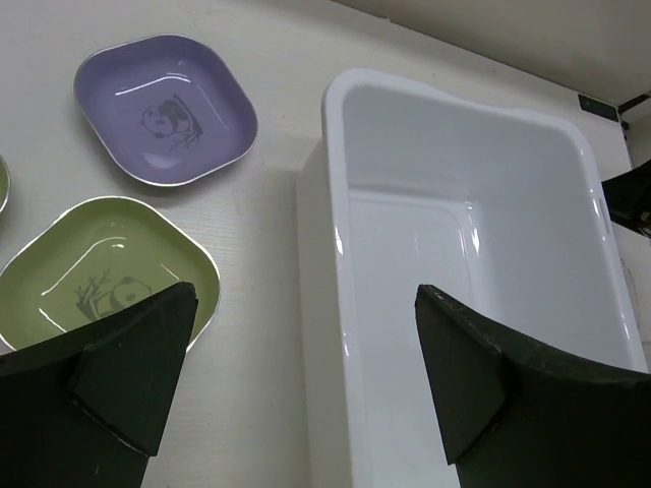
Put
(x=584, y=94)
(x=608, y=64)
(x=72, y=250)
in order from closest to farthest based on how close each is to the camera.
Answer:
(x=72, y=250), (x=608, y=64), (x=584, y=94)

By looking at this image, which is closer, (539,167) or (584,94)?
(539,167)

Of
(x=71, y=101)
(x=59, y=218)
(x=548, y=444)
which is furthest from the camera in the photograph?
(x=71, y=101)

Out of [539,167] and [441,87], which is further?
[441,87]

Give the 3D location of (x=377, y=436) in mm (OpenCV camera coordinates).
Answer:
(60, 190, 399)

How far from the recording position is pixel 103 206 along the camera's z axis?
33.0 centimetres

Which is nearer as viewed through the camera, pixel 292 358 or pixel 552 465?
pixel 552 465

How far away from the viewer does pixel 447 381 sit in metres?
0.112

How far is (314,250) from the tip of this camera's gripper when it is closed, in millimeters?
181

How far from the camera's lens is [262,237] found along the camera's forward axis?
40.7 cm

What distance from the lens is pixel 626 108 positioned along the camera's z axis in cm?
79.0

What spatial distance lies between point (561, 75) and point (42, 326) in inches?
32.90

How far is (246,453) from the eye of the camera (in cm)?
35.0

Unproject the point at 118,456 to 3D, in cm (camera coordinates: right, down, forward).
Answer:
(-4.8, 5.1, 9.5)

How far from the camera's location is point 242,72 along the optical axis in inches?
17.60

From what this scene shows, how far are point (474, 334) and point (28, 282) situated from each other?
33.9cm

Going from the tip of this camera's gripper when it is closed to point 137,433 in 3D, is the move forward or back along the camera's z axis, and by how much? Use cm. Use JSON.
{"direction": "back", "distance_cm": 4.5}

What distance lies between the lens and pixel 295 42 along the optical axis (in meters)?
0.488

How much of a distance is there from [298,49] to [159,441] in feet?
1.562

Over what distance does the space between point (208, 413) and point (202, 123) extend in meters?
0.281

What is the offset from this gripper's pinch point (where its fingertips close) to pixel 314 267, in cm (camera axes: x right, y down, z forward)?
(0.3, 0.0, 18.1)

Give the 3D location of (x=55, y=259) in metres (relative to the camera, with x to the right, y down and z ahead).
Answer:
(-0.214, 0.010, 0.322)

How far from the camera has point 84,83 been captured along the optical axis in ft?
1.149

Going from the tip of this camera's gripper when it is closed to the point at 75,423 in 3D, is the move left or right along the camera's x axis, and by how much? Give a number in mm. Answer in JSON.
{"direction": "left", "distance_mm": 43}

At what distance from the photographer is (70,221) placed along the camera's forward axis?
0.317 m

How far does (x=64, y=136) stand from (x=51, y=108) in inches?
1.15

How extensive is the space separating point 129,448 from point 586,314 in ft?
1.458
